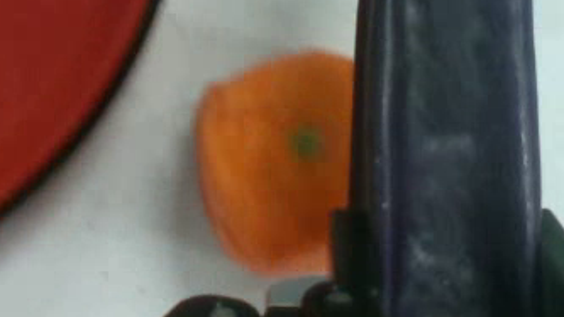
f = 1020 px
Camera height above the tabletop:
301 mm
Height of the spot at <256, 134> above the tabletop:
48 mm
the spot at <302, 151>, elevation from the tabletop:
49 mm
